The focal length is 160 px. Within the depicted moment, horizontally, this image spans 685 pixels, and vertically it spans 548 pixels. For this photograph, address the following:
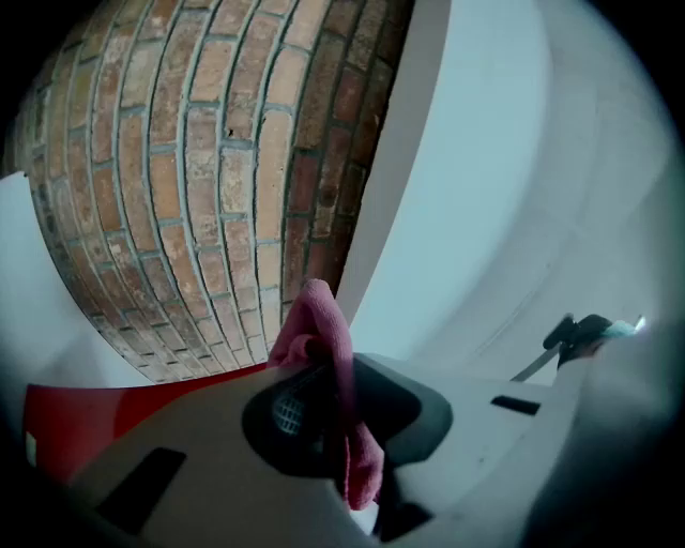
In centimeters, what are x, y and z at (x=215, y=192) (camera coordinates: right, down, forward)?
(-20.4, -13.6, 20.3)

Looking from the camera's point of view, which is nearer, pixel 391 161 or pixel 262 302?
pixel 391 161

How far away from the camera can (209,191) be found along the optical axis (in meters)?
0.196

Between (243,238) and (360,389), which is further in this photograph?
(243,238)

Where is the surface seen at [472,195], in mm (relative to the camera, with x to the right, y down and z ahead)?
(292, -183, 282)

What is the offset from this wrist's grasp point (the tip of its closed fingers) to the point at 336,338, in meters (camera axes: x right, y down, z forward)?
(-0.012, -0.014, -0.013)

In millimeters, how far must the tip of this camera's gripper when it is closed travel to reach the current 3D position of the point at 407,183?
233

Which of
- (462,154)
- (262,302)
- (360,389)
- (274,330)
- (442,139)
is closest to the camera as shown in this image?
(360,389)

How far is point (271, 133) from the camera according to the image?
191mm

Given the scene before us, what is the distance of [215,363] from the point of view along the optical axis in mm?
432

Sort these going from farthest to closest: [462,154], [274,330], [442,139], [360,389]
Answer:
[274,330] → [462,154] → [442,139] → [360,389]

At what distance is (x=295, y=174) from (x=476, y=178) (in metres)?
0.372

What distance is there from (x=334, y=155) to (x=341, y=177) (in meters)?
0.046

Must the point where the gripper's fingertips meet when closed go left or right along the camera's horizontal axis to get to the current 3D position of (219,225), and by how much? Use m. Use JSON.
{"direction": "left", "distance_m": 0.223}

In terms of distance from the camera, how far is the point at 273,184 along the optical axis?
0.247 meters

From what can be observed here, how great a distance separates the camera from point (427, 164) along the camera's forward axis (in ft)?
0.640

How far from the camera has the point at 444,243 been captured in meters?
0.351

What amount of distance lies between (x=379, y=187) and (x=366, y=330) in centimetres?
37.4

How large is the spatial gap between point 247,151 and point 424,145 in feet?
0.857

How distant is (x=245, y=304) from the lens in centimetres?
36.9

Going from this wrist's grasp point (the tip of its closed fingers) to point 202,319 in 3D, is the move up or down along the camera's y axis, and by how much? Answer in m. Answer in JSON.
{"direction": "down", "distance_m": 0.054}

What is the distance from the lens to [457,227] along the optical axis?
1.089 ft

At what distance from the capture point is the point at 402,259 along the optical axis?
1.036 ft

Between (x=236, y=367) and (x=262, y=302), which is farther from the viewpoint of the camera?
(x=236, y=367)

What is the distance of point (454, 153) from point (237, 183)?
0.361 m

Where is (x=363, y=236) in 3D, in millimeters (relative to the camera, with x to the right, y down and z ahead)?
(43, -83, 322)

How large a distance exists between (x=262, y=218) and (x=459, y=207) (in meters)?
0.403
